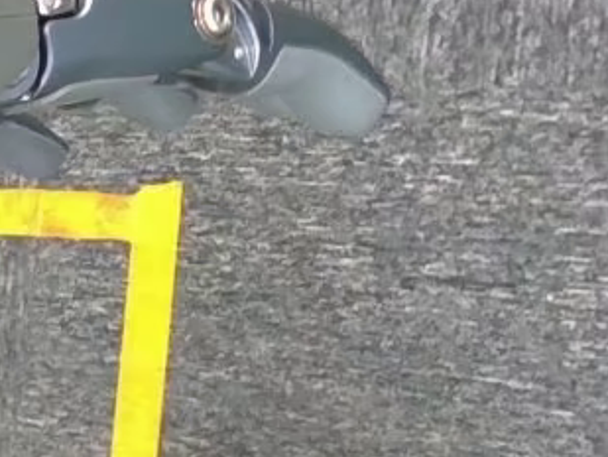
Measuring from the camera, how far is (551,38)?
489 millimetres

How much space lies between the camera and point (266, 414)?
49.9 cm

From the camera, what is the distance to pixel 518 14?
494mm

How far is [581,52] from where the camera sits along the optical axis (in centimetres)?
48.5

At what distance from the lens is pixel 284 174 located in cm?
51.5

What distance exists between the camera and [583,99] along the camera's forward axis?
0.481 metres

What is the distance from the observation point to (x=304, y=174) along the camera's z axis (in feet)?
1.680

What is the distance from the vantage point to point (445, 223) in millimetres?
489
